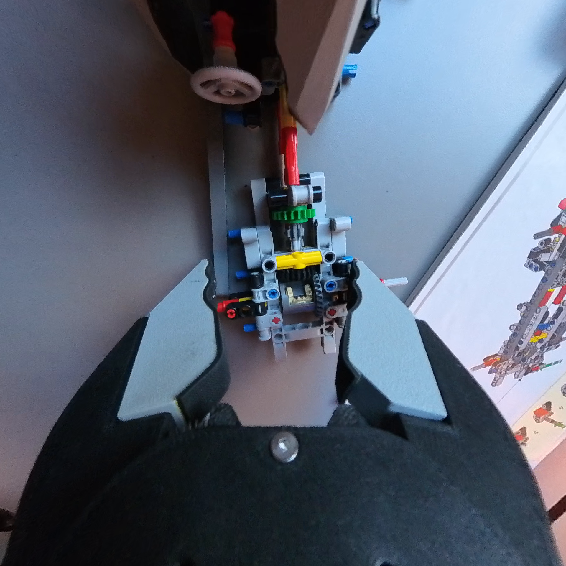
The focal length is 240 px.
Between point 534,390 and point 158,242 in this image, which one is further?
point 534,390

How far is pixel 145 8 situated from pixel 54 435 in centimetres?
13.1

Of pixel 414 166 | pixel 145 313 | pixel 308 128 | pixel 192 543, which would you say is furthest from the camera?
pixel 145 313

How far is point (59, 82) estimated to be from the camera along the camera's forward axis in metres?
0.118

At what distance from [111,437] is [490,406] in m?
0.093

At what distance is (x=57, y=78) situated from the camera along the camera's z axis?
0.117m

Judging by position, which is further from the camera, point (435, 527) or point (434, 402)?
point (434, 402)

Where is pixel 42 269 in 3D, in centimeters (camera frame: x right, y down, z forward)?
(-15.0, -0.9, 14.8)

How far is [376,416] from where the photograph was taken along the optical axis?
65mm

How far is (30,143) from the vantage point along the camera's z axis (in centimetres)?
12.6

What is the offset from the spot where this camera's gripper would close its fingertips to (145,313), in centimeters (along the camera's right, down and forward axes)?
(-9.2, 3.5, 0.7)

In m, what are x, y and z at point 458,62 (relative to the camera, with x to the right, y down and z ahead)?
(0.089, -0.112, 0.121)

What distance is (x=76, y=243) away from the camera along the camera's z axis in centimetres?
14.3

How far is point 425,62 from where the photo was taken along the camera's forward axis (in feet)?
0.395

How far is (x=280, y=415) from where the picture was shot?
7.58 inches

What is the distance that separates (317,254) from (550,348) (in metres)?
0.195

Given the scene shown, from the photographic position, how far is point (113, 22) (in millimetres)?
111

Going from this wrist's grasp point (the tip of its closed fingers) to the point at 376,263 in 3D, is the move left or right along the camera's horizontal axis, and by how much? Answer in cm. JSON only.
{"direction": "right", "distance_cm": 6.1}

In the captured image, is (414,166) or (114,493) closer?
(114,493)

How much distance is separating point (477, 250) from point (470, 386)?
11.9cm

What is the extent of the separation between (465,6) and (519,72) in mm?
43

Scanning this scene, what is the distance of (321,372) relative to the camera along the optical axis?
18.1cm

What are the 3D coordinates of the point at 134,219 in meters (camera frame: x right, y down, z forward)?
(-0.088, -0.037, 0.140)

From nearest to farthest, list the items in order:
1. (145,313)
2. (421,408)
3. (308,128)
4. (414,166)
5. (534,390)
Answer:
(421,408)
(308,128)
(414,166)
(145,313)
(534,390)

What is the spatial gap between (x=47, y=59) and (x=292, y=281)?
16.2 centimetres

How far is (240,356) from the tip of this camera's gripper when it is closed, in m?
0.077

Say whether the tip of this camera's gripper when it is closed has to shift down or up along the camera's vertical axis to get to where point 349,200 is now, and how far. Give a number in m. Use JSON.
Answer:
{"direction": "up", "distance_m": 0.035}
